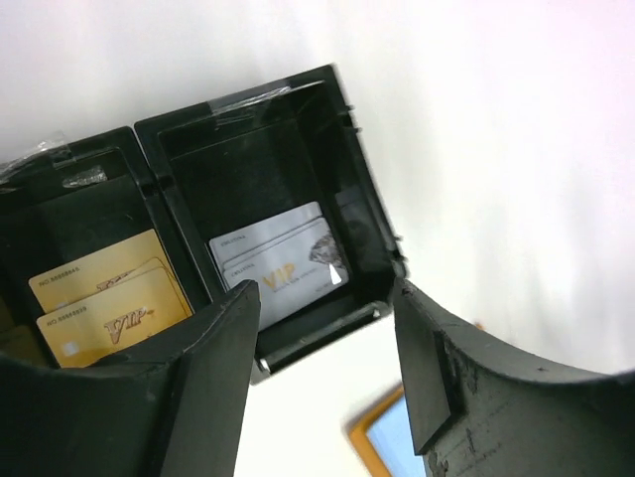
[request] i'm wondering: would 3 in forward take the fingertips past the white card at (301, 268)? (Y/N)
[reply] N
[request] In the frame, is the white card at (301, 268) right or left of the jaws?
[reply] left
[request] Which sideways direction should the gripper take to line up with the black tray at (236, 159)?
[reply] left
